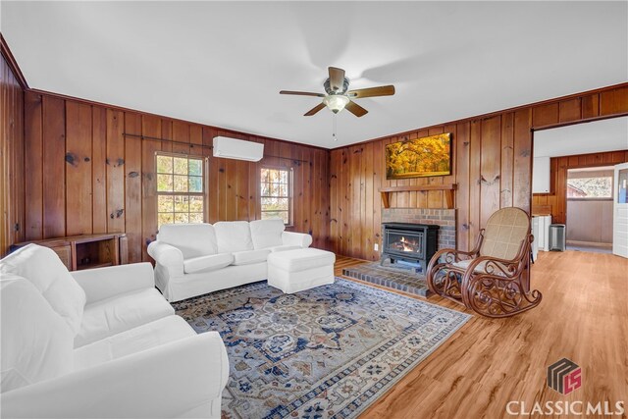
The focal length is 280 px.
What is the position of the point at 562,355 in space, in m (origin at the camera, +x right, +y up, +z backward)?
(1.86, -1.09, -2.06)

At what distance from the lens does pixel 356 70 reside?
245 cm

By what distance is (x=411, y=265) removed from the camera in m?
4.44

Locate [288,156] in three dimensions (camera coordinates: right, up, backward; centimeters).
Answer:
(-48, 102, -532)

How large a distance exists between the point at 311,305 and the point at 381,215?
258cm

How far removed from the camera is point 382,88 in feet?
7.67

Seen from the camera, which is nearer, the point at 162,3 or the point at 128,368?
the point at 128,368

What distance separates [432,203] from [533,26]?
281 cm

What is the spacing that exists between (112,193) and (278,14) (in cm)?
313

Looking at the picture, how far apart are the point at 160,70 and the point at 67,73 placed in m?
0.94

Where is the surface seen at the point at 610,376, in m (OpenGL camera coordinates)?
(1.95, -1.09, -1.81)

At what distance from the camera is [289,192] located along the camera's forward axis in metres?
5.38

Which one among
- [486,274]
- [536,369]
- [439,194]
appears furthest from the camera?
[439,194]

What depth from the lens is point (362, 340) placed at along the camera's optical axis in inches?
89.7

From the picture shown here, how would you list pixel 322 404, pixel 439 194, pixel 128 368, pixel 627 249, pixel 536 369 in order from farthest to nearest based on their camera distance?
pixel 627 249
pixel 439 194
pixel 536 369
pixel 322 404
pixel 128 368

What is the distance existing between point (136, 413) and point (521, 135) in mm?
4404

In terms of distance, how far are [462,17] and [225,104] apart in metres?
2.59

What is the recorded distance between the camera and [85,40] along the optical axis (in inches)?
81.7

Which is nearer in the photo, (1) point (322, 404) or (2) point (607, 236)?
(1) point (322, 404)

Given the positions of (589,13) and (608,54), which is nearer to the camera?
(589,13)

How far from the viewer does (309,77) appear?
2.58 meters

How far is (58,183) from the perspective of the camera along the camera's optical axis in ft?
10.5

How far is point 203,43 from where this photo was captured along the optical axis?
2.10 metres
